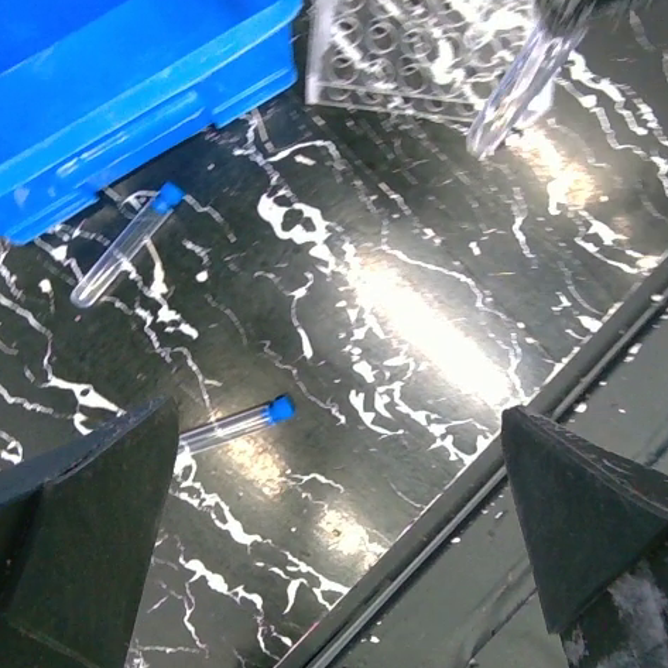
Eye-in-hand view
(1) How far does the arm still need to advance before the fingertips are even with the smooth blue bin at (34, 100)?
Solution: 21.9 centimetres
(2) How far do I need to slide sideways to line up with the smooth blue bin at (34, 100)?
Solution: left: 17.7 centimetres
